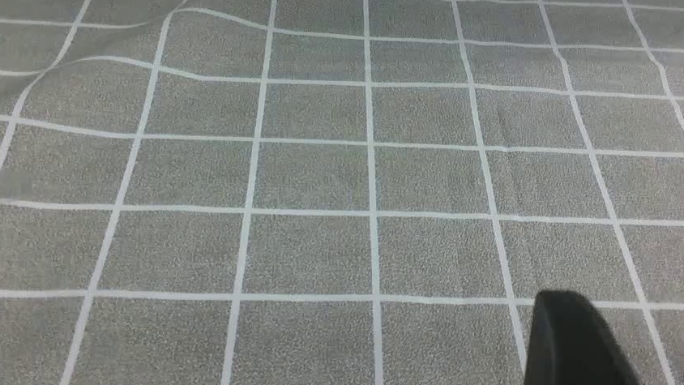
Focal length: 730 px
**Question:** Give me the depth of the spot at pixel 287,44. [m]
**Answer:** 0.356 metres

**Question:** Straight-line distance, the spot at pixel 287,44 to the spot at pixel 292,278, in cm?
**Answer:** 14.0 centimetres

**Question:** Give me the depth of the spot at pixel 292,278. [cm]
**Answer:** 26.1 centimetres

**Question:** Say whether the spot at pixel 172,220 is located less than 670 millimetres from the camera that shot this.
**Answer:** yes

